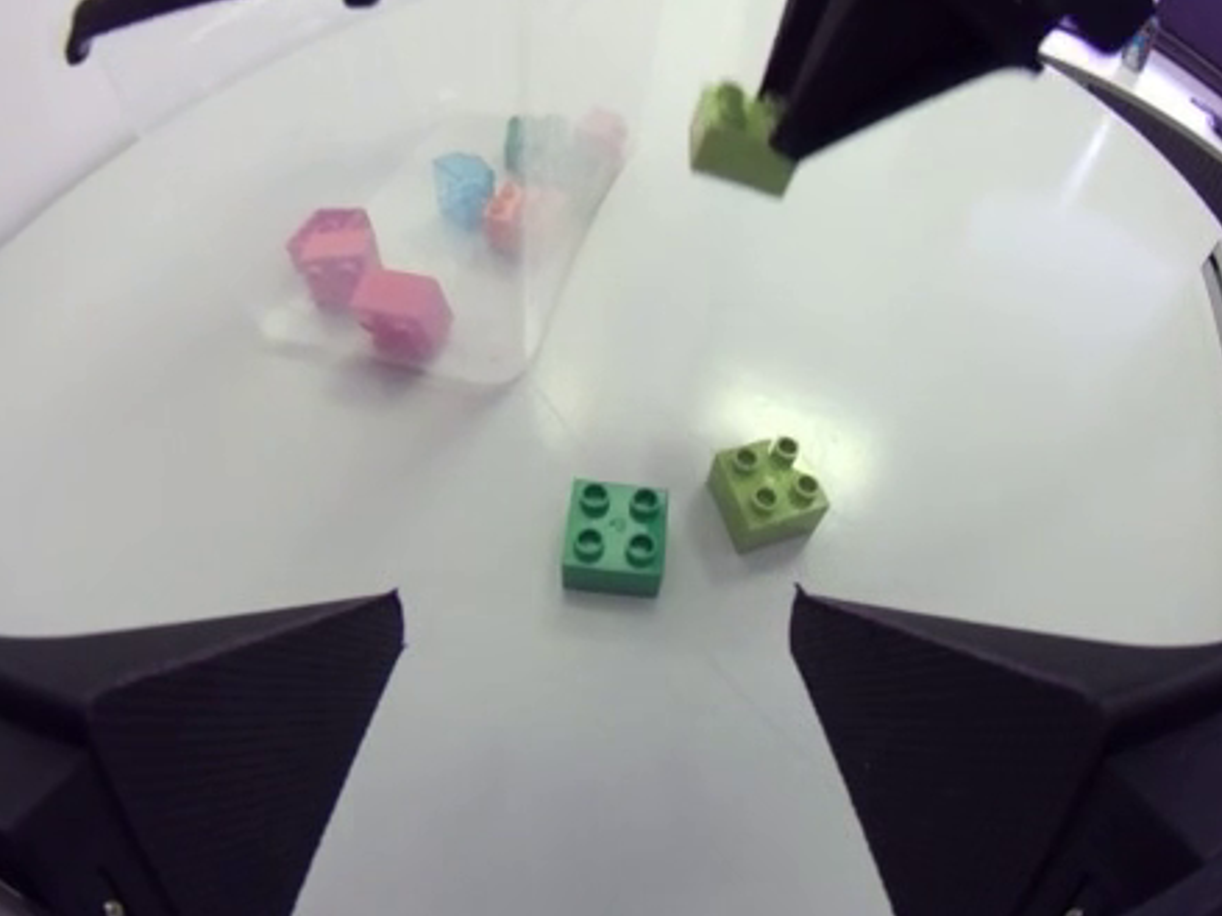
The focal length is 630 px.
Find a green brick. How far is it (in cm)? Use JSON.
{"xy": [619, 533], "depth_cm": 19.8}
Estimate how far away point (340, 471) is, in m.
0.23
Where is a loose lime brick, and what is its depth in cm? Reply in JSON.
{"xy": [769, 494], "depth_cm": 20.4}
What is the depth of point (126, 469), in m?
0.23
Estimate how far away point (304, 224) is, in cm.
20.5
